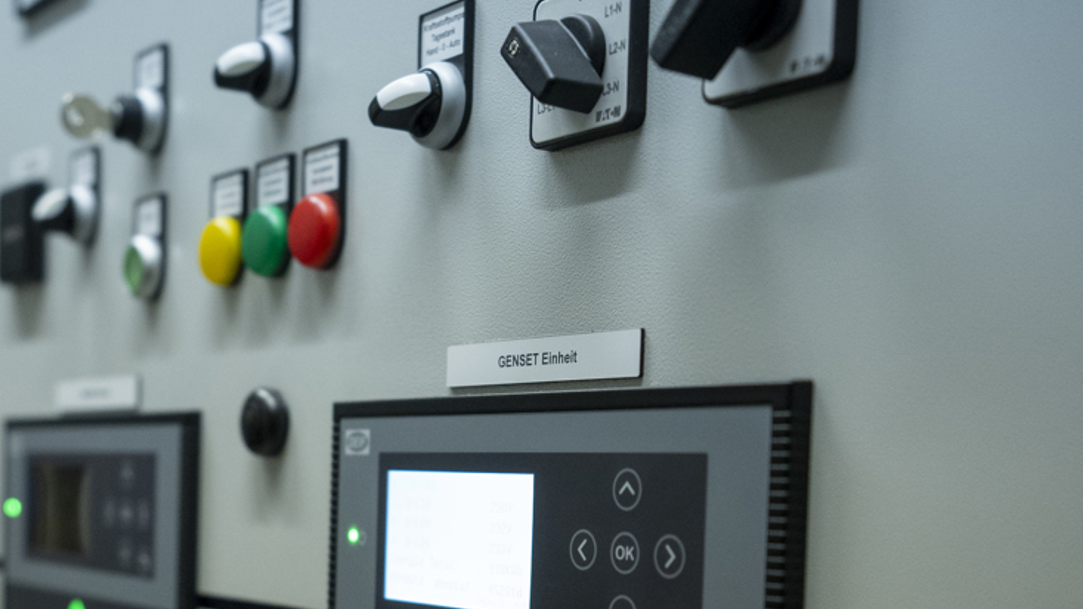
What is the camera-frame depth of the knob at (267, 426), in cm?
72.3
